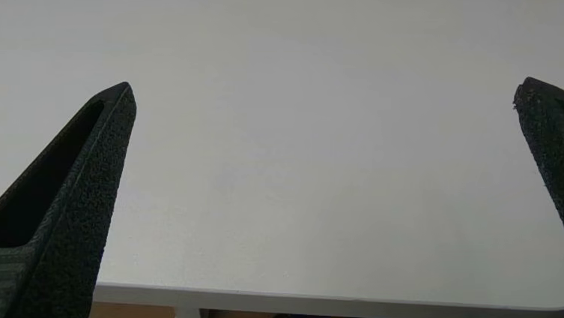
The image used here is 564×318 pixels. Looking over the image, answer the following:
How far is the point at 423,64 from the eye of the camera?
340 millimetres

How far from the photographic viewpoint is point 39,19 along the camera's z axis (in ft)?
1.175

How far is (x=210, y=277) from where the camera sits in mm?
231

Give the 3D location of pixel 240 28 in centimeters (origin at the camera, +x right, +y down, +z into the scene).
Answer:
(-3.2, -10.0, 36.1)

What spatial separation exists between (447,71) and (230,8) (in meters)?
0.175

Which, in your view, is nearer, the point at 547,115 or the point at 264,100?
the point at 547,115

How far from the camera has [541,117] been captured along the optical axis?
106 mm

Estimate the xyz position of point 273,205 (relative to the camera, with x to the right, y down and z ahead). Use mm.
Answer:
(-5, 24, 259)

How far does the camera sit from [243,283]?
22.9 cm

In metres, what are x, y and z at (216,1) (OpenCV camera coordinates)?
(-0.054, -0.129, 0.384)

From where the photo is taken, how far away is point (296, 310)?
232 mm

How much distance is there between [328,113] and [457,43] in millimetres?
131

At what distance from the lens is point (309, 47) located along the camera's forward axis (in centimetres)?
34.8

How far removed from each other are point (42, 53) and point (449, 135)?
279 mm

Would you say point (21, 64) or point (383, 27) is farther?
point (383, 27)

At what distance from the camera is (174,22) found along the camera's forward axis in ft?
1.190

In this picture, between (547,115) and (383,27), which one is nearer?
(547,115)

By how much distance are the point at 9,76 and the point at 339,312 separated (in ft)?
0.837

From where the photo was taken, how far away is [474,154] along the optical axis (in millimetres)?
286

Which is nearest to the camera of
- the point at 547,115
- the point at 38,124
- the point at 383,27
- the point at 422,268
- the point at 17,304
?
the point at 17,304

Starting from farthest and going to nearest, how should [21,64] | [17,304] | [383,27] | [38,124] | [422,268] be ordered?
[383,27] > [21,64] > [38,124] > [422,268] > [17,304]

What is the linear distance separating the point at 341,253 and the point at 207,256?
0.212 ft

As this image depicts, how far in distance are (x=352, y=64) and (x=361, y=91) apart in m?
0.029
